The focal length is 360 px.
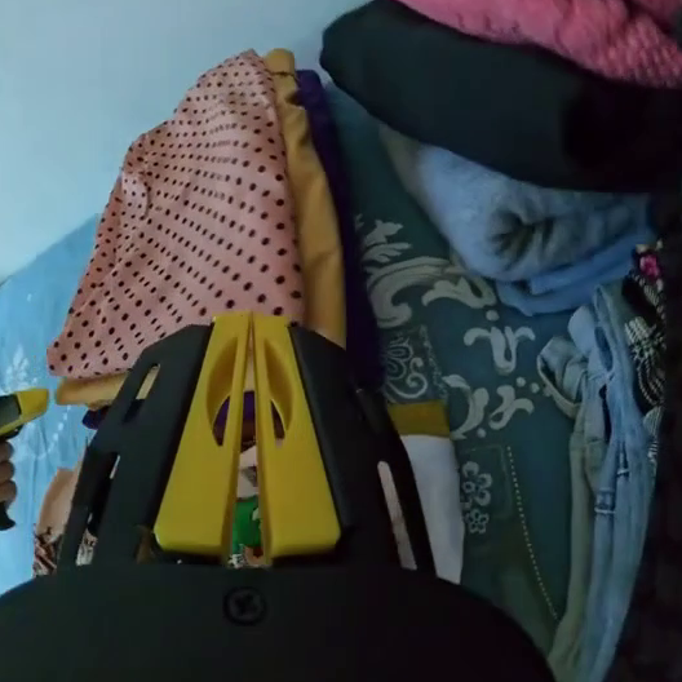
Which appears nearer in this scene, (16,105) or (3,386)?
(16,105)

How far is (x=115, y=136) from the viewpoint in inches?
26.19

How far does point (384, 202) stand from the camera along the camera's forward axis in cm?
45.8

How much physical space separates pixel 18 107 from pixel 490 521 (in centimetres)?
112.6

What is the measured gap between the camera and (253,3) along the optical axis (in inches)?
19.10

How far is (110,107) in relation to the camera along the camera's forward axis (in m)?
0.60

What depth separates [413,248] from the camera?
41.8cm

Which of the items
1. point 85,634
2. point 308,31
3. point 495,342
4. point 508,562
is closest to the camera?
point 85,634

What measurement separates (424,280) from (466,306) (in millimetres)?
56

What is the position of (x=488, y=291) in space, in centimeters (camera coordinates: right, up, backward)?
(15.6, 5.0, -37.0)

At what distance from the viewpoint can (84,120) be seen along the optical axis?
60.3 cm

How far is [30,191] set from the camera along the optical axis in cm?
72.0

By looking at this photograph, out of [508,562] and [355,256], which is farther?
[355,256]

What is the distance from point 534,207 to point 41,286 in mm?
1050

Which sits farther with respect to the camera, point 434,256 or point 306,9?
point 306,9

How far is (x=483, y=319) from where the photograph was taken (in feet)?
1.19

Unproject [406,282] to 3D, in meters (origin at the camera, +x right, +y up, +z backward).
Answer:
(0.074, 0.064, -0.405)

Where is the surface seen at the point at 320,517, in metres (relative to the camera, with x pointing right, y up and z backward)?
(-0.003, -0.034, -0.065)

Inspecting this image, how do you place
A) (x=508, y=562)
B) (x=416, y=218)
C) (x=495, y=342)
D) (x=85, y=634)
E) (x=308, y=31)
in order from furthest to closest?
(x=308, y=31) > (x=416, y=218) > (x=495, y=342) > (x=508, y=562) > (x=85, y=634)

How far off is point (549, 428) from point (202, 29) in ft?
2.72

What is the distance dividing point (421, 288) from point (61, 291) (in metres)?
0.79

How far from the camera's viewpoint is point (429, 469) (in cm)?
25.3

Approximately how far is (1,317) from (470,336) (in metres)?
1.26
